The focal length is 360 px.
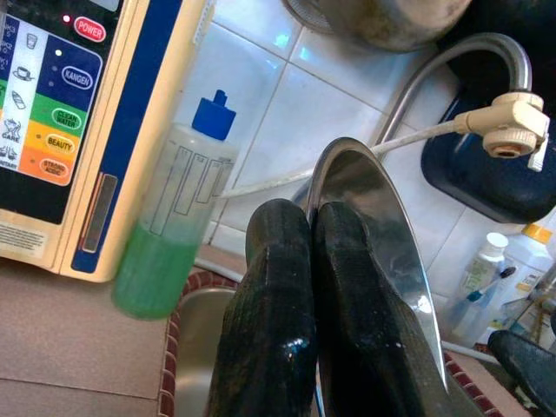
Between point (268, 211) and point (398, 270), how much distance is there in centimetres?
16.4

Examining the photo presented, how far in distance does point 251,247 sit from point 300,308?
3.1cm

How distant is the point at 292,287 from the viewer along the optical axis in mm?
63

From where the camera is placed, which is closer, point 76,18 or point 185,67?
point 76,18

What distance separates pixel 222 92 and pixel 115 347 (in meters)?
0.221

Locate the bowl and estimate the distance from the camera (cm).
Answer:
[373,216], 21.6 cm

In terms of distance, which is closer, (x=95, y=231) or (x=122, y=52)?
(x=122, y=52)

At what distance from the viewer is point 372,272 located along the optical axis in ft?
0.230

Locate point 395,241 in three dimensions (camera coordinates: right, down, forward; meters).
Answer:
(0.075, 0.021, 0.227)

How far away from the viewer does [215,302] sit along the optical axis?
0.426 meters

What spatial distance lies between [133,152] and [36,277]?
143 millimetres

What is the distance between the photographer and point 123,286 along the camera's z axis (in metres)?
0.302

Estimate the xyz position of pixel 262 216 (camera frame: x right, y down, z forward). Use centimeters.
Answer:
(-0.5, 0.2, 9.4)

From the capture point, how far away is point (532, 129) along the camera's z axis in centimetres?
32.6

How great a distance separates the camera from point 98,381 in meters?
0.241

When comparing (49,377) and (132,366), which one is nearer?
(49,377)

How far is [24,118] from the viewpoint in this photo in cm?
23.6

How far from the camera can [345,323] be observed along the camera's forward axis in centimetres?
6.2
